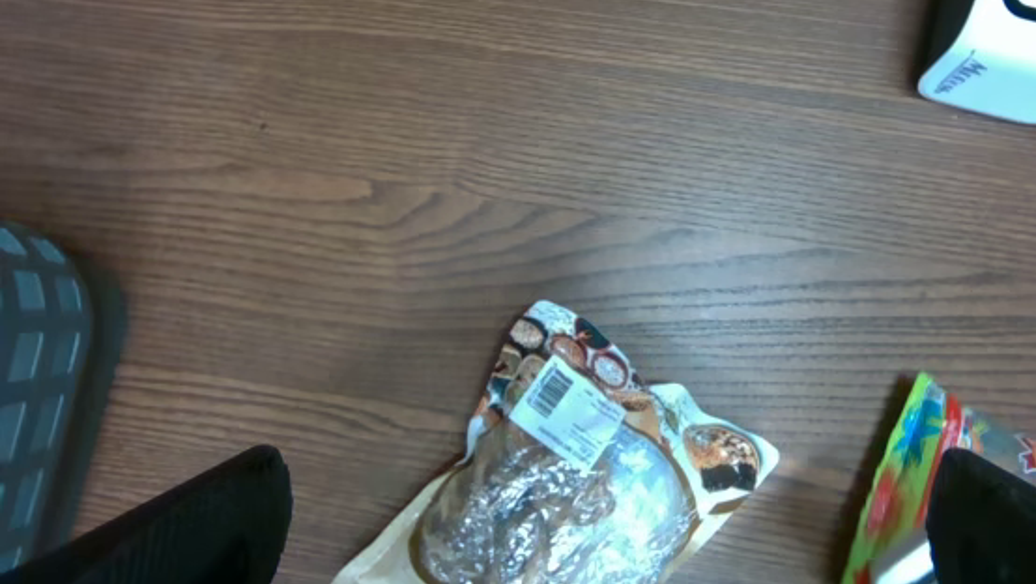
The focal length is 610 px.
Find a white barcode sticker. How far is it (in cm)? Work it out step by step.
Location: (567, 414)
Edge pixels: (531, 386), (608, 443)
Size in the image = √((608 − 531)² + (443 − 386)²) = 96 px
True size ≈ 4.8 cm
Depth = focal length × true size ÷ size in the image = 610 × 4.8 ÷ 96 = 30.5 cm
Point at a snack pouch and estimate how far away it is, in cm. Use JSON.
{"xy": [601, 480], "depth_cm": 30.1}
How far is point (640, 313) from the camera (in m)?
0.346
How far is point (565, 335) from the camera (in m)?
0.314
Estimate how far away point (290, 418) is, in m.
0.339
